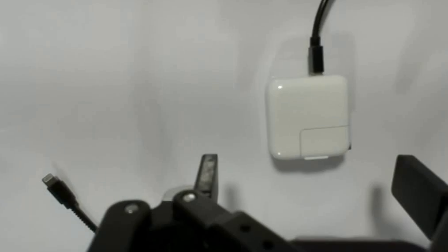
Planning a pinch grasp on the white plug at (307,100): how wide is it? 4.6cm.
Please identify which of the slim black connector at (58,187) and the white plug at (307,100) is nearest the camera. The white plug.
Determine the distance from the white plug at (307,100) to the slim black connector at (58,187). 17.1cm.
